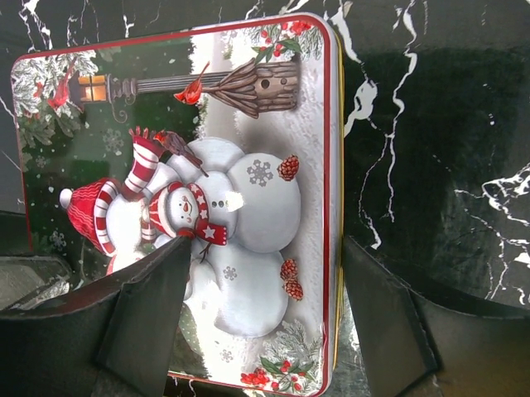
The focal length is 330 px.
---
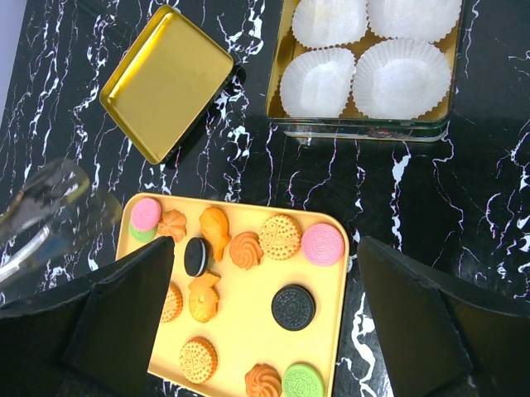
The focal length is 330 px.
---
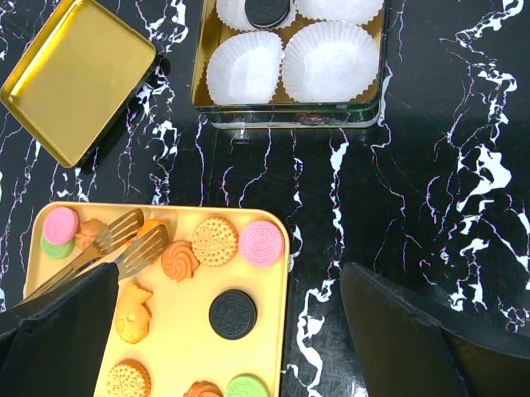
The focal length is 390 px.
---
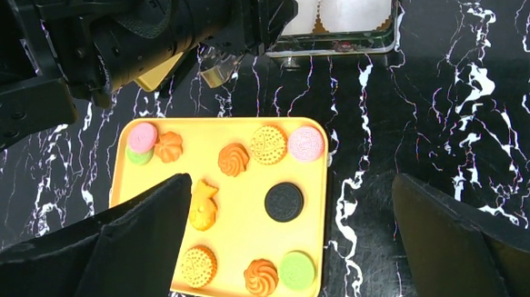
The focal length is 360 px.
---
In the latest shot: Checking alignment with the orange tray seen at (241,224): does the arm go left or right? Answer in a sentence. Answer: To bring the tool in line with the orange tray seen at (241,224), nudge it left.
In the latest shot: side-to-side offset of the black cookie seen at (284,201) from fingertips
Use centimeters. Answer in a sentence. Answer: To be in line with the black cookie seen at (284,201), the fingertips should slide 1.0 centimetres to the left.
